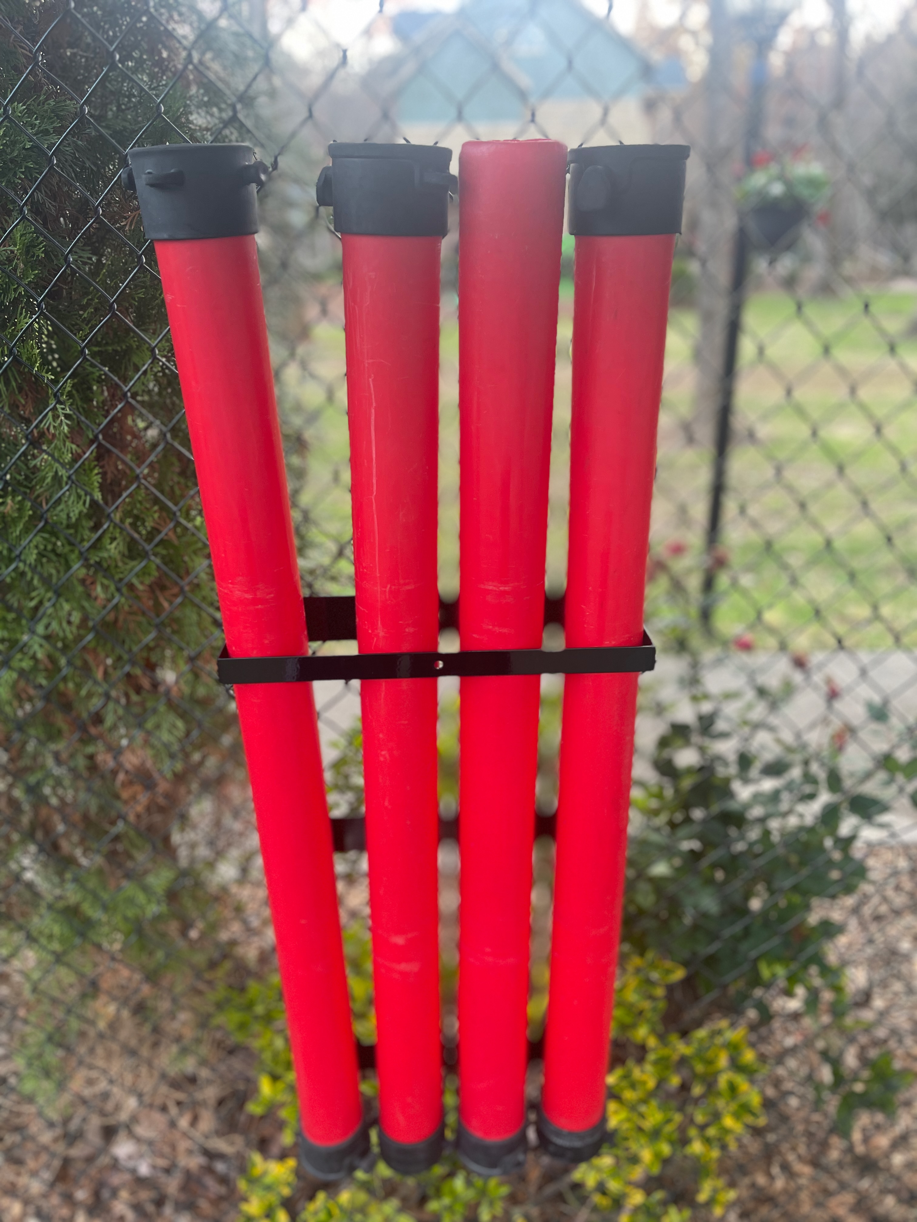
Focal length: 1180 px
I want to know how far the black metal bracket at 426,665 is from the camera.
approximately 110.2 cm
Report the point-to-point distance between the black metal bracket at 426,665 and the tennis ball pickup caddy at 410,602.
approximately 6.2 cm
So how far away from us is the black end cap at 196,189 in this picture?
approximately 92.5 cm
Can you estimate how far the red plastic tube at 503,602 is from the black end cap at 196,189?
approximately 43.8 cm
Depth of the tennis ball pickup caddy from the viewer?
approximately 108.5 cm
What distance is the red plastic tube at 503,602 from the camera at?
approximately 109.0 cm
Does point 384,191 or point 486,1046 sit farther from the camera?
point 486,1046
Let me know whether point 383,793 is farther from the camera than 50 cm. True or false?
true
